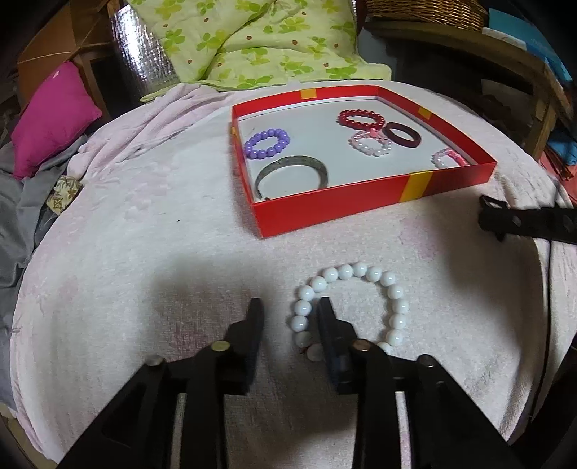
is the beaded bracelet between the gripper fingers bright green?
no, the beaded bracelet by the gripper fingers is white.
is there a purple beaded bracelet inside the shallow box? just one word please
yes
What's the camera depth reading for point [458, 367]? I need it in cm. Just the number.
8.6
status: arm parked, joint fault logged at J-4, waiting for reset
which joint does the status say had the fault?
joint J-4
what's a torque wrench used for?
it's used to tighten a bolt or nut to a set amount of torque.
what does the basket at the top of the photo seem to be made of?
it looks like woven wicker.
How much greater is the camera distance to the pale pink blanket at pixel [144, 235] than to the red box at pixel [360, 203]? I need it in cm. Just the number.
3.2
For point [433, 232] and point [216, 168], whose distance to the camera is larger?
point [216, 168]
